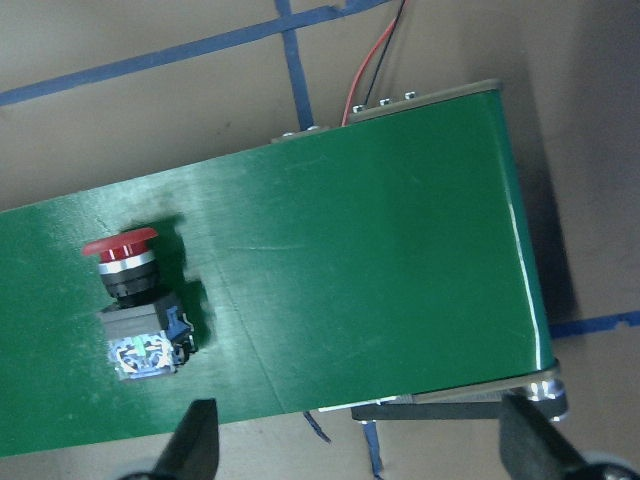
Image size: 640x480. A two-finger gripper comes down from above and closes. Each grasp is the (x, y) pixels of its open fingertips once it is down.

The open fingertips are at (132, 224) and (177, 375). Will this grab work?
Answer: Yes

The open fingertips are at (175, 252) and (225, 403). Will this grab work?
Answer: No

